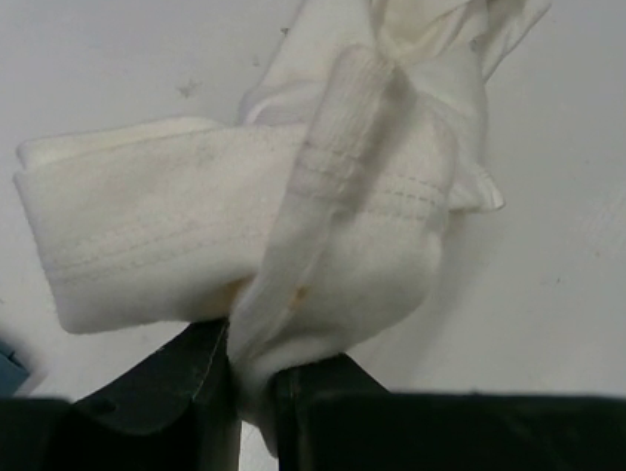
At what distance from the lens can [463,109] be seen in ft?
1.04

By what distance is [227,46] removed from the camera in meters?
0.48

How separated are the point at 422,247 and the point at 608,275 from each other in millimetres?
375

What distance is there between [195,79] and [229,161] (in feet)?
1.31

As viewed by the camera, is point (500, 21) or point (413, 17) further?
point (500, 21)

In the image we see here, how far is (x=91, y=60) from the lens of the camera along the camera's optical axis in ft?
1.56

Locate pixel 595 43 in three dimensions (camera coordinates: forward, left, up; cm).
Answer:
(47.3, -22.7, 15.4)

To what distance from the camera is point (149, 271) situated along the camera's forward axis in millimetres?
93

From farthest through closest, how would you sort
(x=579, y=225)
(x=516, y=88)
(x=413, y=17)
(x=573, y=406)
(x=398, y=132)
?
(x=516, y=88), (x=579, y=225), (x=413, y=17), (x=398, y=132), (x=573, y=406)

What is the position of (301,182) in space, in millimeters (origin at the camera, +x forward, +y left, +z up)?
(89, 2, 8)

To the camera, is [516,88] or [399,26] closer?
[399,26]

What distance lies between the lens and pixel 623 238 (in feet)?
1.39

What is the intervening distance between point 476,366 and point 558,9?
0.988ft

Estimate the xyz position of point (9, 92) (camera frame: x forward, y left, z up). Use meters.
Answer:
(0.468, 0.253, 0.119)

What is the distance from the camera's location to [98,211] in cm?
9.2

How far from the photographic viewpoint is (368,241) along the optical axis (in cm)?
9.2

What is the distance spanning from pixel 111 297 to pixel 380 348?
0.33 metres

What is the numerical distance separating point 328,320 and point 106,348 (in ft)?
1.15

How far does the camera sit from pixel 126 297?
0.09 meters

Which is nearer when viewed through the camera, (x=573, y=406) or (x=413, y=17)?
(x=573, y=406)

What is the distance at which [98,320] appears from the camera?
3.81 inches

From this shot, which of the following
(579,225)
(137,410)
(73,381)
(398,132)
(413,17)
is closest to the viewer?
(137,410)
